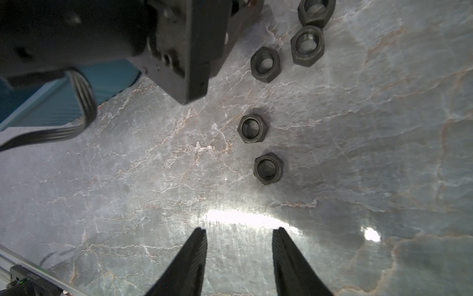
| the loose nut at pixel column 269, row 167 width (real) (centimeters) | 2.3 |
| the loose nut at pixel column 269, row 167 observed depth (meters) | 0.128 |
